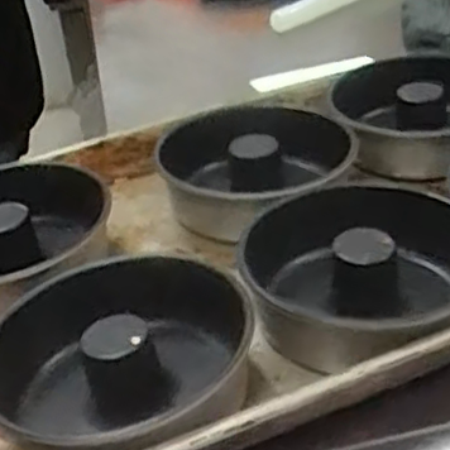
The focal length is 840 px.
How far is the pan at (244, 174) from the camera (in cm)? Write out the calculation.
Edges: (155, 161), (356, 161)
Real size ~ 17.9 cm
Size in the image = 356 - 155 = 201 px
Distance from the camera = focal length * real size / size in the image = 840 * 17.9 / 201 = 74.8 cm
